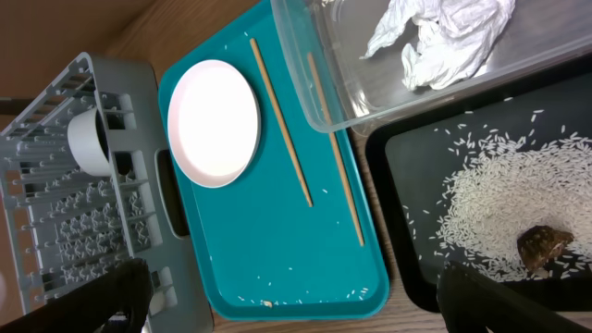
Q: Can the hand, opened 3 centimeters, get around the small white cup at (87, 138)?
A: No
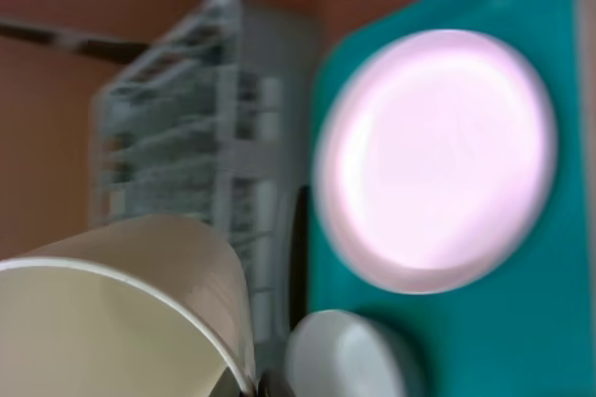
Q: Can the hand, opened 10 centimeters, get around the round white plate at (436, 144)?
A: No
